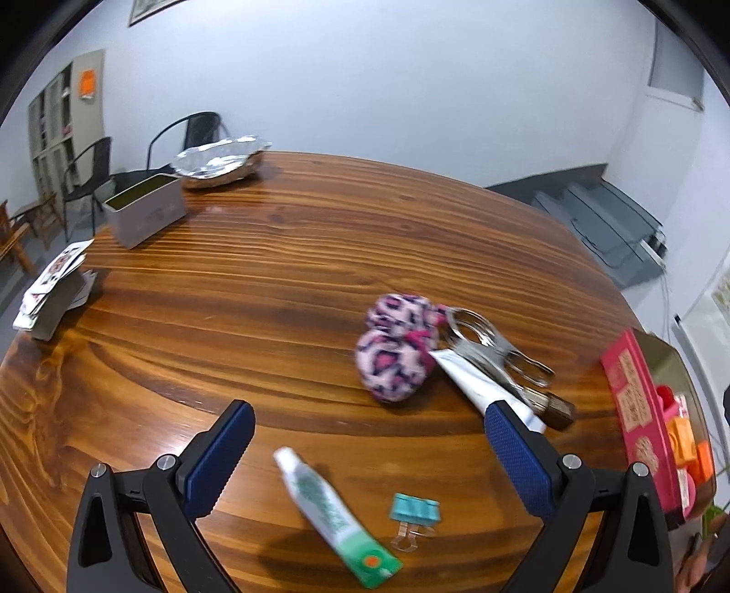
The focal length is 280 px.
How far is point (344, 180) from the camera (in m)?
0.456
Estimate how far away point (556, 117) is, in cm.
110.3
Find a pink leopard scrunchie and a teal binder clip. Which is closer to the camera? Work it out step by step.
Pink leopard scrunchie: pixel (396, 346), depth ~ 17.5 cm
Teal binder clip: pixel (415, 511), depth ~ 13.3 cm
Compare the depths: 13.3 < 17.5
Closer: teal binder clip
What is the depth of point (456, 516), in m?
0.138
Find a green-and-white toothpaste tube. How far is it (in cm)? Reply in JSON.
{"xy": [335, 509], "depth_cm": 12.6}
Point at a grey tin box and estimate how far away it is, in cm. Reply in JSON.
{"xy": [146, 214], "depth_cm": 25.4}
